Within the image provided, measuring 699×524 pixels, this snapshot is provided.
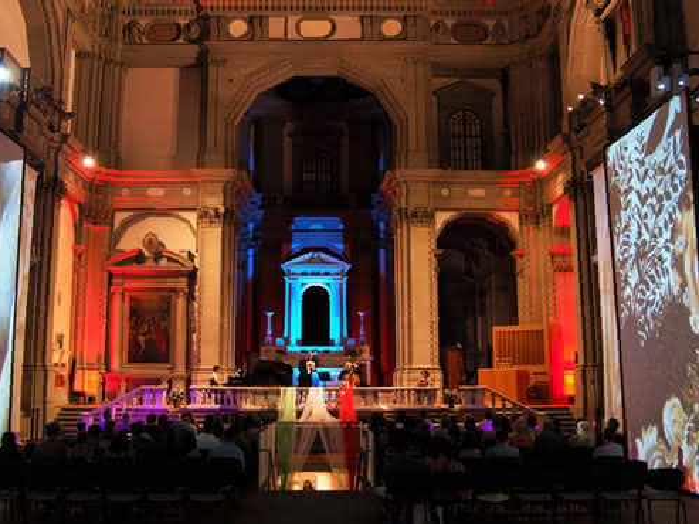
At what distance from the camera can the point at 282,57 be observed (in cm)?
2630

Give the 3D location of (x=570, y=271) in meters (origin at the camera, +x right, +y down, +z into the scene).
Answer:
(6.91, 0.29, 24.62)

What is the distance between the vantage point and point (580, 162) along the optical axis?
21.0m

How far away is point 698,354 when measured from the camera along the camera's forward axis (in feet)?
37.4

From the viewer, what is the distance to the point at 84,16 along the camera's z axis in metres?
23.8

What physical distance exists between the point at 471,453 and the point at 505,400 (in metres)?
11.4

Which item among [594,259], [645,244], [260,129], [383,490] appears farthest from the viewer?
[260,129]

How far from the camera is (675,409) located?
11992 millimetres

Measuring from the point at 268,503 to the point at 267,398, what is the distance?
33.8 ft

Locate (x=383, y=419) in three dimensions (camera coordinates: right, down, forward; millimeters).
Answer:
(593, 2772, 13634)

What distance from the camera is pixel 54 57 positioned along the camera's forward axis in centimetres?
2145

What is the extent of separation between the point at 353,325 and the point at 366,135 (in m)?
8.58

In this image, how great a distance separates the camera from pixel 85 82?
2421 centimetres

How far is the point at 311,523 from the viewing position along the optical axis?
8.79m

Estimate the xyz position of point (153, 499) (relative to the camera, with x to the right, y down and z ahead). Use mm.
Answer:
(-2202, 2673, 8636)

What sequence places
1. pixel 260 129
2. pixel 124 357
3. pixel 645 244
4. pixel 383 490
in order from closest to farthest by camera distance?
1. pixel 383 490
2. pixel 645 244
3. pixel 124 357
4. pixel 260 129

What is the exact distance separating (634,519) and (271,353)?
21062mm

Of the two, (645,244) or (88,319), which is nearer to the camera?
(645,244)

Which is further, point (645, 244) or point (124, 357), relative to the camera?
point (124, 357)

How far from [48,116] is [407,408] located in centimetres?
1233

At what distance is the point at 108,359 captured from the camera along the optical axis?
23.8 metres

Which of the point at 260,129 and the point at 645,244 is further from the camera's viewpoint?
the point at 260,129

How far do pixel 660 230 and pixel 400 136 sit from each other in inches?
570
